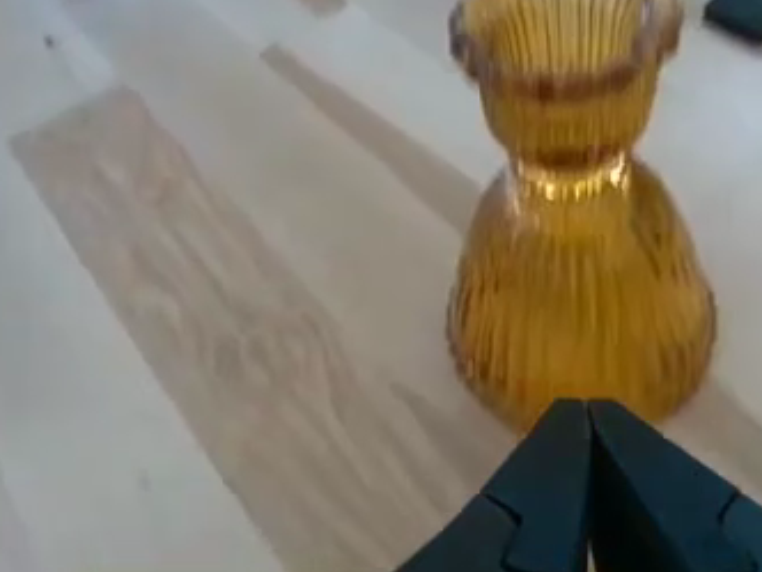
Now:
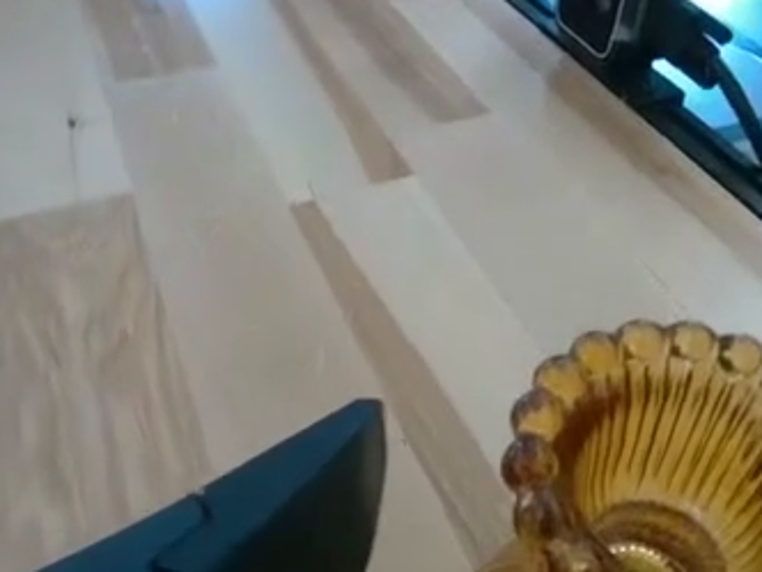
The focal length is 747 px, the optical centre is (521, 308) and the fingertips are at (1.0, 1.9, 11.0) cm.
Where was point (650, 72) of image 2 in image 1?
out of view
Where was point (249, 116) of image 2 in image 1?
out of view
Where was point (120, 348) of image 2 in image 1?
[167, 189]
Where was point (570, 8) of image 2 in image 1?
out of view
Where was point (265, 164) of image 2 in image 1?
[224, 28]
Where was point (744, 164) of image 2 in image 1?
out of view
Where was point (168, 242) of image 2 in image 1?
[170, 106]
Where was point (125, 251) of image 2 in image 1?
[139, 123]
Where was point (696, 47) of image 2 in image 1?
out of view
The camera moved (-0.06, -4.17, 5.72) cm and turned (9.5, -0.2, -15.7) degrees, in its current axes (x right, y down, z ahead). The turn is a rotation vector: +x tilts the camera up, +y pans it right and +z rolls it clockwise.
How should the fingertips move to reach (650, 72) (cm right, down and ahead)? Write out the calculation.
Same point in image 1: out of view, so can't triangulate
Estimated depth ≈ 30.7 cm
Right of the camera = (x - centre x) × depth / focal length = (650 - 521) × 30.7 / 747 = 5.3 cm
Down from the camera = (y - centre y) × depth / focal length = (72 - 308) × 30.7 / 747 = -9.7 cm
From the fingertips = (right, down, depth) - fingertips = (5.3, -9.7, 30.7) - (1.0, 1.9, 11.0) = (4.3, -11.6, 19.7) cm
Is that point where the fingertips would close? no
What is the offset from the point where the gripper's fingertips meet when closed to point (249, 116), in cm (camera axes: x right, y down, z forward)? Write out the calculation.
Same point in image 1: out of view, so can't triangulate
Estimated depth ≈ 29.7 cm
Right of the camera = (x - centre x) × depth / focal length = (249 - 521) × 29.7 / 747 = -10.8 cm
Down from the camera = (y - centre y) × depth / focal length = (116 - 308) × 29.7 / 747 = -7.6 cm
From the fingertips = (right, down, depth) - fingertips = (-10.8, -7.6, 29.7) - (1.0, 1.9, 11.0) = (-11.8, -9.5, 18.7) cm
Is that point where the fingertips would close? no
